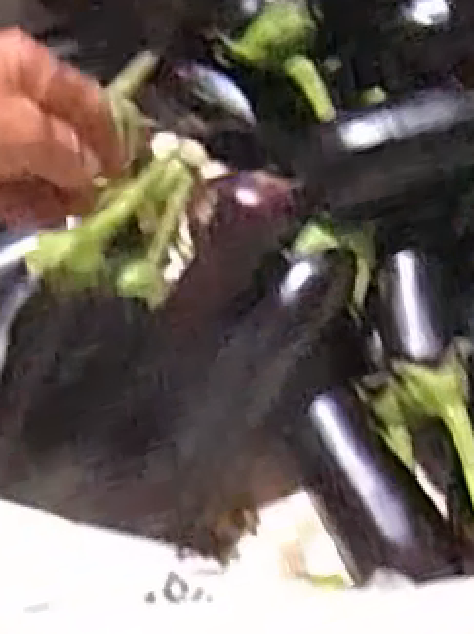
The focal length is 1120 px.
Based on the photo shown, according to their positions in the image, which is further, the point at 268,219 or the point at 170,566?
the point at 268,219

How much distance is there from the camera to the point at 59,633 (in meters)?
0.417

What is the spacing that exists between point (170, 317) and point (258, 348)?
5.2 cm

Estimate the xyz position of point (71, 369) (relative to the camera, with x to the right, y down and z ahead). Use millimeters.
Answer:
(-90, 28, 615)

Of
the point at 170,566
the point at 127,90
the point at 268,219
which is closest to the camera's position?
the point at 170,566

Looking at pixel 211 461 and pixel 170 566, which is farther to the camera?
pixel 211 461

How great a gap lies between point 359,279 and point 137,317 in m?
0.124

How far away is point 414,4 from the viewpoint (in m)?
0.590

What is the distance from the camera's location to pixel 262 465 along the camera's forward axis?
2.033 feet

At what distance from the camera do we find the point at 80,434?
2.017 feet

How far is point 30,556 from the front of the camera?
17.04 inches

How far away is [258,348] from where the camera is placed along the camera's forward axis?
61.3 cm

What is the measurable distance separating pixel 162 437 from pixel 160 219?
0.439ft

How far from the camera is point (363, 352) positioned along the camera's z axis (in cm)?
61.0

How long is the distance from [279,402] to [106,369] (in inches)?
3.80

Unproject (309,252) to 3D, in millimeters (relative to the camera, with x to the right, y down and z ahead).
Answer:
(39, -35, 600)

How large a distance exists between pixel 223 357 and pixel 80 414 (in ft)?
0.272

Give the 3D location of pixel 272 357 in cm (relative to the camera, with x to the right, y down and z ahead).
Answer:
(1.9, 2.2, 61.3)

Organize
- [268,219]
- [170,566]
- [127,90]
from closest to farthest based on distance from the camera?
[170,566] → [268,219] → [127,90]

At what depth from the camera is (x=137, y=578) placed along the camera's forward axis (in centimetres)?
43.4

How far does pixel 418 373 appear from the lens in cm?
57.6

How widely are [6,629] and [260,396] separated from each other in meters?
0.232
